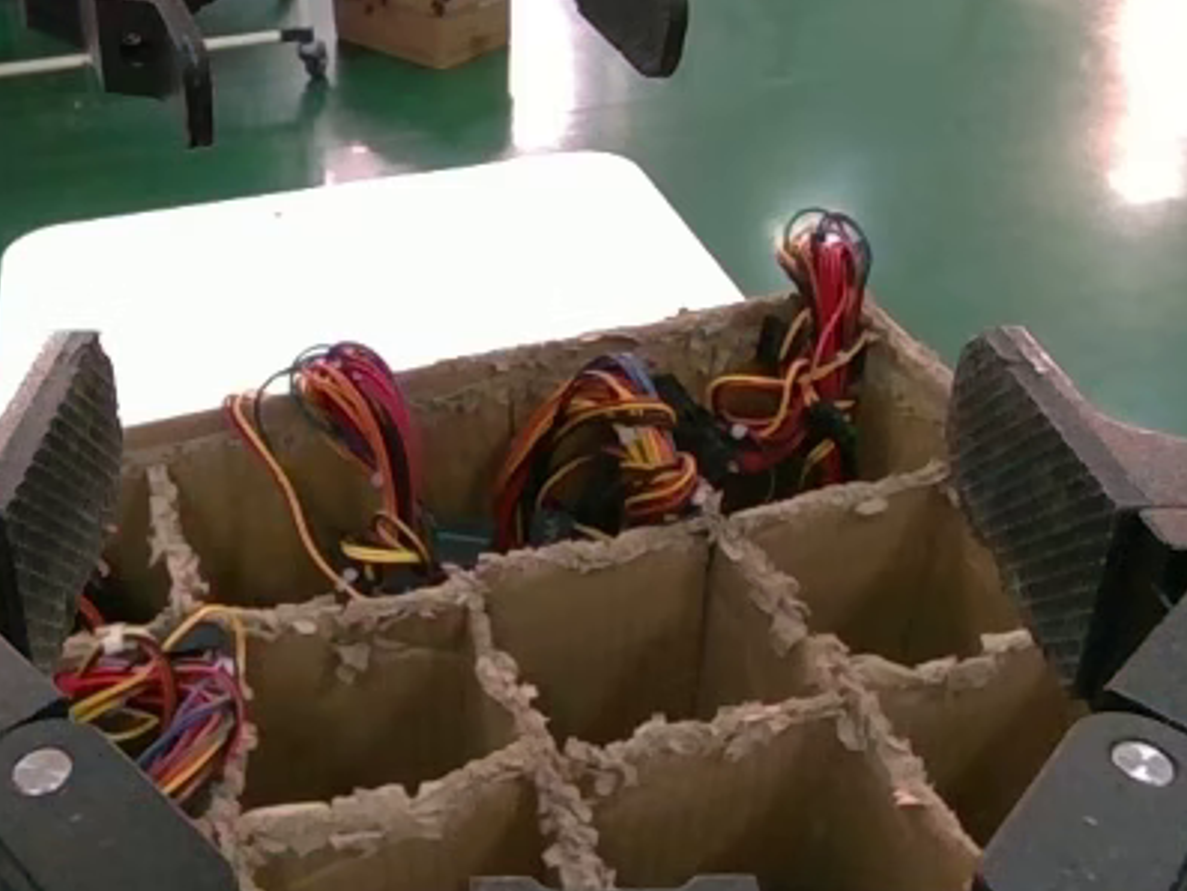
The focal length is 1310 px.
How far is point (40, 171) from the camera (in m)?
2.712
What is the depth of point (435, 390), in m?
0.499
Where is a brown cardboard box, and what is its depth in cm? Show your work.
Location: (420, 13)
Edges: (336, 11), (509, 11)
Apparent span = 509 - 336 = 173 px
Physical span ~ 40.4 cm
Depth = focal length * physical span / apparent span = 1310 * 40.4 / 173 = 305.9 cm
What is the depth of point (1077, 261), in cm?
229.4
